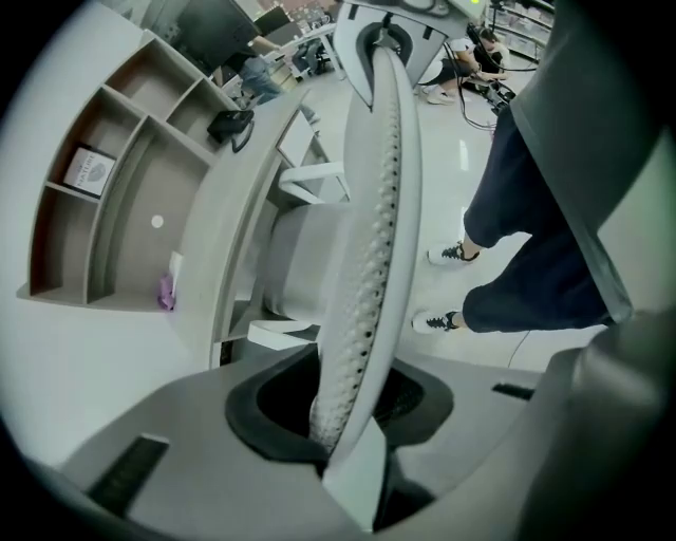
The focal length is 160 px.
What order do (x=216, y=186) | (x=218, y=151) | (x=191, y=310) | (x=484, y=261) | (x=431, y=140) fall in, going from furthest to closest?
(x=431, y=140) > (x=484, y=261) > (x=218, y=151) > (x=216, y=186) > (x=191, y=310)

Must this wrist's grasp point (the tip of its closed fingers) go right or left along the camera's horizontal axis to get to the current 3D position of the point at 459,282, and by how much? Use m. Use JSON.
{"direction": "right", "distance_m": 0.688}

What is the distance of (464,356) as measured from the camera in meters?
0.672

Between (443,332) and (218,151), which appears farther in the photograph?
(443,332)

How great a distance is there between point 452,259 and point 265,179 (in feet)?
3.042

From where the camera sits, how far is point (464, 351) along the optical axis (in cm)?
68.0

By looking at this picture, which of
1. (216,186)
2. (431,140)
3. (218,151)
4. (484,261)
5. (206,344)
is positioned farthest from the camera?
(431,140)

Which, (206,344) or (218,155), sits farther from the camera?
(218,155)

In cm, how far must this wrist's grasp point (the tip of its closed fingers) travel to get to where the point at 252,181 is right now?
44.7

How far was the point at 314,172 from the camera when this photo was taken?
523mm

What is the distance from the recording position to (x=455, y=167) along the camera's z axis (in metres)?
0.851

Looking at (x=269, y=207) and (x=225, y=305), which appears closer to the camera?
(x=225, y=305)

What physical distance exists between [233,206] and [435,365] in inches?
44.85

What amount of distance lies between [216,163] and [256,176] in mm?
376

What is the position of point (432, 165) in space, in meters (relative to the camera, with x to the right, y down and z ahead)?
(0.680, -0.727, 0.910)

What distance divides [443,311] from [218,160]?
131.3 centimetres

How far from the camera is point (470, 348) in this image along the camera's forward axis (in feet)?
2.199

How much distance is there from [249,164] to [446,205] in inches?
41.67

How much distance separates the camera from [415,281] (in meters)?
0.850

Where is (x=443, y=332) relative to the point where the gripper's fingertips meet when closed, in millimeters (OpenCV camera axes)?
(581, 302, 638)

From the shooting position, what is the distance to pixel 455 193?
0.836m

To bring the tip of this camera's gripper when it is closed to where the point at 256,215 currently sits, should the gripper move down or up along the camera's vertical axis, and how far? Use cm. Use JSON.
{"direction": "up", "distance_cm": 21.6}

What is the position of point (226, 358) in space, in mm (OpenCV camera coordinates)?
(-721, 598, 843)

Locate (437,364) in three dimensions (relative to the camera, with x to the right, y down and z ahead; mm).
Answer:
(560, 530, 714)

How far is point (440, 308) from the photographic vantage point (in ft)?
2.550

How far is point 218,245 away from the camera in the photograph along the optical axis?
14.79 inches

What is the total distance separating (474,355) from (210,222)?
4.407ft
